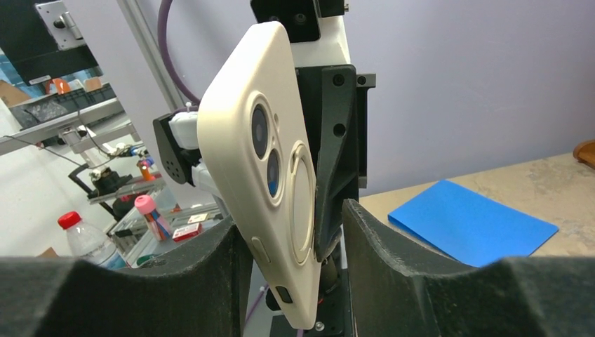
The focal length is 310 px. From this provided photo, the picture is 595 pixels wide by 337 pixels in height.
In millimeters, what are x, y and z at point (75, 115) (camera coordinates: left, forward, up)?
(691, 914, 176)

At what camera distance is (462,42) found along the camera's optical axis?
1.894ft

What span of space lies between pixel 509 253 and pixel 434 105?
32.0cm

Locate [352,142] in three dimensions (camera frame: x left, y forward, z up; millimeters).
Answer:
(-34, 210, 21)

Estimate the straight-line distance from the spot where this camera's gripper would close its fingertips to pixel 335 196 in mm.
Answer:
64

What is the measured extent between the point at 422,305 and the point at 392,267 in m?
0.016

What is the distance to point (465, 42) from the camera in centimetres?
57.7

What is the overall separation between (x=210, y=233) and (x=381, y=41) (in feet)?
1.948

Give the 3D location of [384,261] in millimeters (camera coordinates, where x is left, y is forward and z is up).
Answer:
(-20, 75, -22)

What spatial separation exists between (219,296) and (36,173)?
288.6 cm

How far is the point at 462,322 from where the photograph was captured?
0.044 meters

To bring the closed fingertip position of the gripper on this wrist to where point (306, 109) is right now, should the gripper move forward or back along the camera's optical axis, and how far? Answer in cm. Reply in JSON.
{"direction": "forward", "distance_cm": 6.7}

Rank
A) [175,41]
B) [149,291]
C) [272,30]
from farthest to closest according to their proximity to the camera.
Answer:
[175,41] > [272,30] > [149,291]

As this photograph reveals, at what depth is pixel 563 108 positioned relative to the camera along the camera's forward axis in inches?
23.93

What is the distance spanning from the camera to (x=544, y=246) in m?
0.463

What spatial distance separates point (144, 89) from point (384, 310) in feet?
2.981

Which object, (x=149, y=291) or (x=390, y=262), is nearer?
(x=149, y=291)

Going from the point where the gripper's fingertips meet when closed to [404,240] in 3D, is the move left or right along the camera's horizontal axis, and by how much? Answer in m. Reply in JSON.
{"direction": "right", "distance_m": 0.033}

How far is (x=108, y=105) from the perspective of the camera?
0.959 meters

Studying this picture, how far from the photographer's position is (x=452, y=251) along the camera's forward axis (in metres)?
0.501

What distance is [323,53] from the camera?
0.212 meters

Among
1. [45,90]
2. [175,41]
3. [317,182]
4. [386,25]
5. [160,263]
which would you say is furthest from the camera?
[45,90]

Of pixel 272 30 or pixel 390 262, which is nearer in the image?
pixel 390 262

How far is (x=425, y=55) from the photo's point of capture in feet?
1.951

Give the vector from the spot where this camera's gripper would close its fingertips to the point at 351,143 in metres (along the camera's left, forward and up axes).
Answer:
(-0.035, 0.060, 0.036)

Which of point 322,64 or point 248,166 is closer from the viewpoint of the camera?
point 248,166

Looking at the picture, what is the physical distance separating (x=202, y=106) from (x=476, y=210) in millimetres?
601
